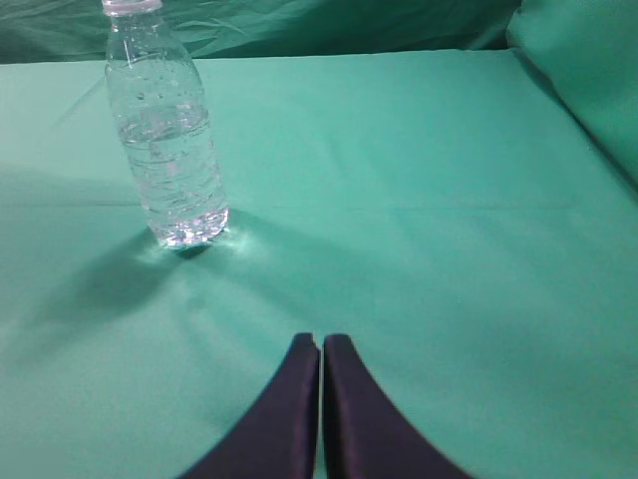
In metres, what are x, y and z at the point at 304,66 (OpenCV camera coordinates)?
(-0.022, -0.201, 0.635)

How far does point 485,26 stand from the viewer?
64.4cm

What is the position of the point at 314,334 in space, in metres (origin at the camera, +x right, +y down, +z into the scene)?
(-0.004, 0.066, 0.286)

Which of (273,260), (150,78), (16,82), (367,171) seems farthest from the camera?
(16,82)

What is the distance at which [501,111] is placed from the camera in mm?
489

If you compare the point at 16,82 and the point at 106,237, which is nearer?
the point at 106,237

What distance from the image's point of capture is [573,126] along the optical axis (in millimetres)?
453

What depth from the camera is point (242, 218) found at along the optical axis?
0.38 metres

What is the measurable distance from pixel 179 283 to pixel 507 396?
0.690ft

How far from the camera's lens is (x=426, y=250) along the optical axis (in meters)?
0.34

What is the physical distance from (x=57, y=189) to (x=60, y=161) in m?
0.05

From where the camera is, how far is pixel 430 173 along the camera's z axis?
412 mm

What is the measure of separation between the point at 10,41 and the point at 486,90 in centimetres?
67.2

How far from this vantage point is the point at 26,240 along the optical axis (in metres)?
0.38

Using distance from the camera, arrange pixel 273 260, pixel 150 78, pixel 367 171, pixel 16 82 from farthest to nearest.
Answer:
pixel 16 82 → pixel 367 171 → pixel 273 260 → pixel 150 78

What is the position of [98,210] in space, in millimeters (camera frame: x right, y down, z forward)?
(-183, -10, 404)

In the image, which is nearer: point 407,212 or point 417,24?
point 407,212

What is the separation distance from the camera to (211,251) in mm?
353

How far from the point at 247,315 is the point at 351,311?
0.210 ft

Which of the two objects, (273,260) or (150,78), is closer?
(150,78)

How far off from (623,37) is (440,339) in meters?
0.30

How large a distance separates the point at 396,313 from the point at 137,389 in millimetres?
151

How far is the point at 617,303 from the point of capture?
0.29m
